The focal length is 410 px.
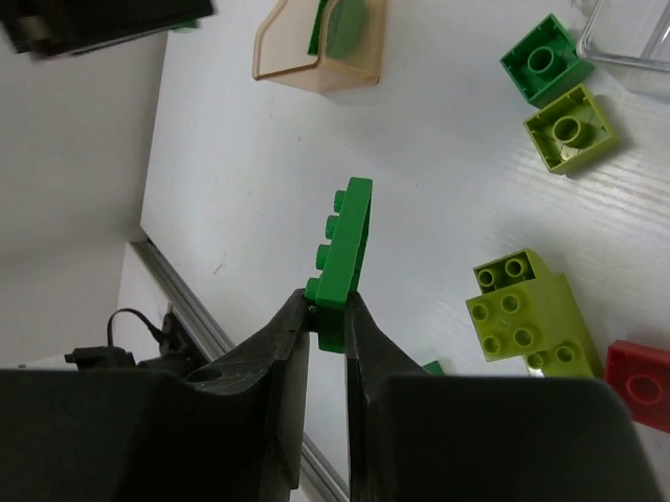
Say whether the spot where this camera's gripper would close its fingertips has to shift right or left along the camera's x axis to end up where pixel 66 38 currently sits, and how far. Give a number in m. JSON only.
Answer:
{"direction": "left", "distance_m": 0.127}

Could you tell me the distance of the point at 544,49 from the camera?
207 mm

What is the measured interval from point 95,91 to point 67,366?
0.379 m

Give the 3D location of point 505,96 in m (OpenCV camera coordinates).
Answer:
(0.096, -0.091, 0.245)

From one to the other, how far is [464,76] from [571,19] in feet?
0.211

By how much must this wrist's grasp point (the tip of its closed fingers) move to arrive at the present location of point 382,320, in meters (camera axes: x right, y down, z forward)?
(0.035, 0.037, 0.169)

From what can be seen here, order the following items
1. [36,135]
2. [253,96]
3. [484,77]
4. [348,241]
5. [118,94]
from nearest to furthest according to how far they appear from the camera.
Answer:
[348,241] → [484,77] → [253,96] → [36,135] → [118,94]

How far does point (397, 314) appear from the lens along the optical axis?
307mm

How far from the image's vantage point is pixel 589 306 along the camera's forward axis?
8.51 inches

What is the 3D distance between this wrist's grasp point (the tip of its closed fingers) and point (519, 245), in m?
0.145

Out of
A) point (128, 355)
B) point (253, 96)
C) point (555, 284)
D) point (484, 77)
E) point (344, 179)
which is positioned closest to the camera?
point (555, 284)

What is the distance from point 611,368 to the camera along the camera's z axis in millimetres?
192

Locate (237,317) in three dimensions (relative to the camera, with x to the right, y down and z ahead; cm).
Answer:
(-12.3, 8.0, 47.1)

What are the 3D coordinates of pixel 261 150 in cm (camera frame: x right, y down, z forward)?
(-8.6, -10.1, 42.5)

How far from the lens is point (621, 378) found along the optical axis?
0.190m

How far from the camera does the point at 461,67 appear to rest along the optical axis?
265 millimetres

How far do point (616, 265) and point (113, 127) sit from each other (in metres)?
0.655

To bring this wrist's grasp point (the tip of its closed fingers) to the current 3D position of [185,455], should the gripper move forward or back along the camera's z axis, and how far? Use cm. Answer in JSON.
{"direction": "back", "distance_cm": 10.6}

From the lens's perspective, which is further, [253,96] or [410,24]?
[253,96]

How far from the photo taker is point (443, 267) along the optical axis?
27.9 centimetres

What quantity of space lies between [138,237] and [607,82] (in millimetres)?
708

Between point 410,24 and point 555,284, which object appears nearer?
point 555,284

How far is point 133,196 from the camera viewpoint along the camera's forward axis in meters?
0.674

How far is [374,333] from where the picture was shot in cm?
10.1

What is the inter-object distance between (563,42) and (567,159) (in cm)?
6.1

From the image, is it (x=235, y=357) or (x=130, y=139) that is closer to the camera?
(x=235, y=357)

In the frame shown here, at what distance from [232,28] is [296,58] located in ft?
0.615
